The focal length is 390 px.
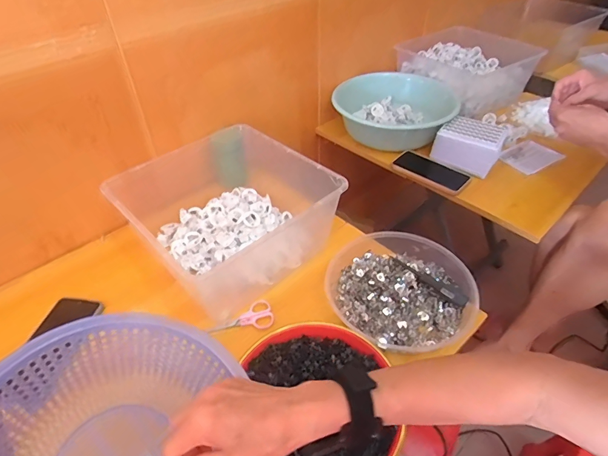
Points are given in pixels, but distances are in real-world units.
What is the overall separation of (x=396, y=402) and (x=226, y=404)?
0.136m

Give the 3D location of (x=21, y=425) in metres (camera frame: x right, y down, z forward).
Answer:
(-0.300, 0.210, 0.412)

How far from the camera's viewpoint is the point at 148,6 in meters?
0.625

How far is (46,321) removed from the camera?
0.602 meters

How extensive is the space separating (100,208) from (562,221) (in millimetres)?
909

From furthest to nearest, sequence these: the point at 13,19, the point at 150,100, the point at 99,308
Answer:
the point at 150,100 > the point at 99,308 > the point at 13,19

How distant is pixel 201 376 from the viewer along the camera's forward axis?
18.16 inches

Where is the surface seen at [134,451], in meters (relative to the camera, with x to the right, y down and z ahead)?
(-0.192, 0.254, 0.441)

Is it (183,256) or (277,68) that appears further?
(277,68)

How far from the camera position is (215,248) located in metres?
0.668

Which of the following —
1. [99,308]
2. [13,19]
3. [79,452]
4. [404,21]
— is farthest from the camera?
[404,21]

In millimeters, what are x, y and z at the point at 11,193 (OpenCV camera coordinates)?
(-464, -55, 614)

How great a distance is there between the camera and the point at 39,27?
0.532 metres

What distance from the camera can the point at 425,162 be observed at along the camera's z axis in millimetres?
880

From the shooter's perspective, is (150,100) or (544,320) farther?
(544,320)

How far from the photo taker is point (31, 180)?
626mm

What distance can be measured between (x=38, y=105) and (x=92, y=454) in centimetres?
48.3

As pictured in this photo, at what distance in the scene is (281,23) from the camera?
830 mm

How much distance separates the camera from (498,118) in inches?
39.64

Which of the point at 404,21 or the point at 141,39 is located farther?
the point at 404,21

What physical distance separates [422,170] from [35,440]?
31.53 inches

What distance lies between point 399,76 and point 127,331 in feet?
2.835

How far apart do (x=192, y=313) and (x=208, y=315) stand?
26 mm
